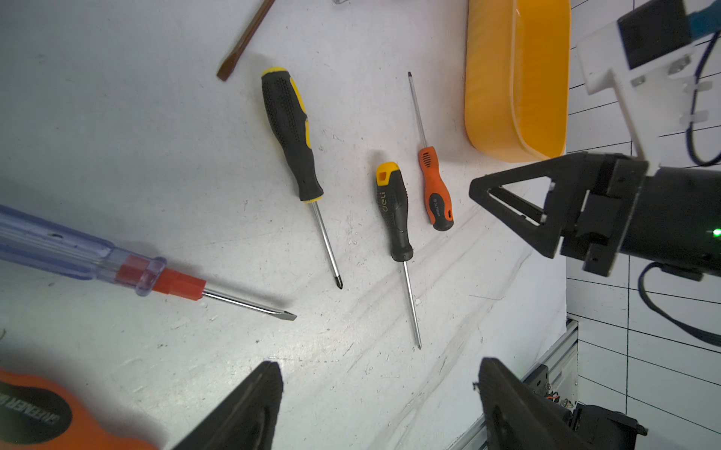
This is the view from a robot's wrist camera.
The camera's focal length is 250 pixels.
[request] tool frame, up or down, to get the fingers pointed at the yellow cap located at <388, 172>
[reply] up
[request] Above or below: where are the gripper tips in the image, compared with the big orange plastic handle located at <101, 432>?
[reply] above
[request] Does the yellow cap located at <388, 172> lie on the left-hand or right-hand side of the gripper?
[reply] right
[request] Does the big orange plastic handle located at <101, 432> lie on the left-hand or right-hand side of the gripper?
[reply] left
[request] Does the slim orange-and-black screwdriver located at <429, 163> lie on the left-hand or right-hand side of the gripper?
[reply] right
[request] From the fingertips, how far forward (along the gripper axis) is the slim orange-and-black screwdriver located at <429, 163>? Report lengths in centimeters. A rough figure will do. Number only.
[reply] 20
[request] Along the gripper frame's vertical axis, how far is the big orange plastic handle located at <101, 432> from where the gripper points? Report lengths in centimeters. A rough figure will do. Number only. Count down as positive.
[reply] 5
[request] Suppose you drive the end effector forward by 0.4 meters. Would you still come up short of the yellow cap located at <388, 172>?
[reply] no
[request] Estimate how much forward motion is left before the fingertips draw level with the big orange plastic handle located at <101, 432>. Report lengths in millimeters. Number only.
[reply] 5
